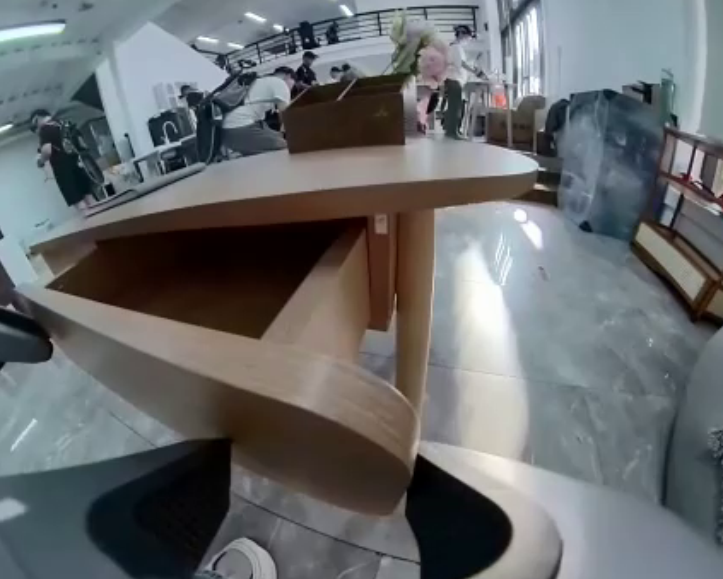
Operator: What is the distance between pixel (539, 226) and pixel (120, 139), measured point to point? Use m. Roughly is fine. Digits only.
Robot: 5.42
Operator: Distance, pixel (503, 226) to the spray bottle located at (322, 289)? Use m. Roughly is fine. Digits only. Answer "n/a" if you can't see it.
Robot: n/a
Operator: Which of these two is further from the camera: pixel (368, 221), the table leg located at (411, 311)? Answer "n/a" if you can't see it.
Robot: table leg located at (411, 311)
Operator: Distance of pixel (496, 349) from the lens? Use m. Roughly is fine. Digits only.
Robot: 0.61
